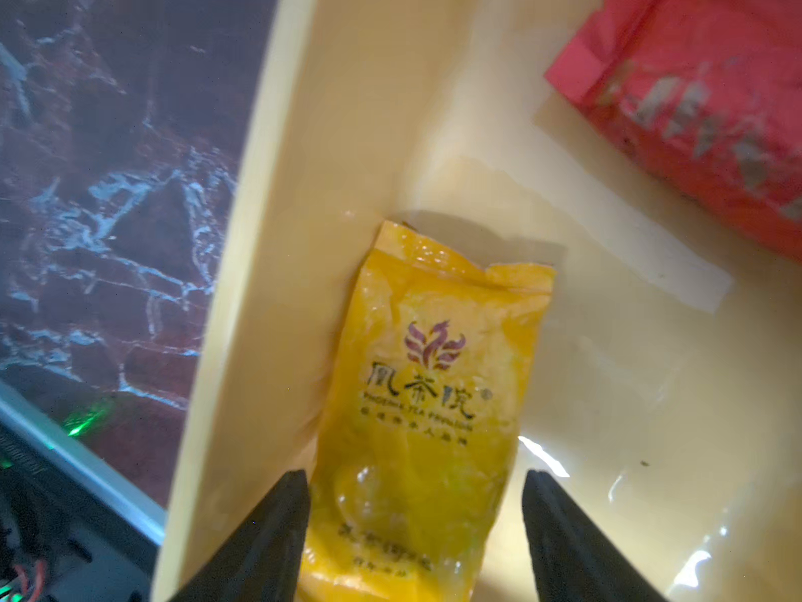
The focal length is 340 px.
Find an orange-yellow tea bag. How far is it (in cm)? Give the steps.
Pixel: (436, 374)
Edges: (323, 406), (517, 449)
Apparent size = √((517 - 323)² + (449 - 406)²) = 199 px
True size ≈ 5.4 cm
Distance = focal length × true size / apparent size = 340 × 5.4 / 199 = 9.2 cm
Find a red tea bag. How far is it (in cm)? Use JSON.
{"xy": [750, 127], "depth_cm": 6.9}
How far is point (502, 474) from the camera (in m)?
0.092
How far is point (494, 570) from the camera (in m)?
0.130
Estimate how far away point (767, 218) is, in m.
0.074
